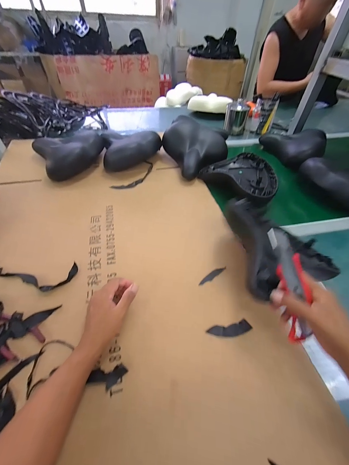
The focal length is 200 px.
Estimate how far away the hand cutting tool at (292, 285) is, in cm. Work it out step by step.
Edge pixels: (282, 229), (305, 340)
Actual span parallel to the image plane: about 16.7 cm
Apparent span = sqrt((305 - 282)^2 + (340 - 229)^2) = 113 px
Distance = focal length * actual span / apparent span = 200 * 16.7 / 113 = 29.6 cm
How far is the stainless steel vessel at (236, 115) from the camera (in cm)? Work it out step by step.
Edge pixels: (241, 98), (230, 135)
Actual span parallel to the image plane: about 18.7 cm
Apparent span = sqrt((241 - 230)^2 + (135 - 98)^2) = 39 px
Distance = focal length * actual span / apparent span = 200 * 18.7 / 39 = 95.9 cm
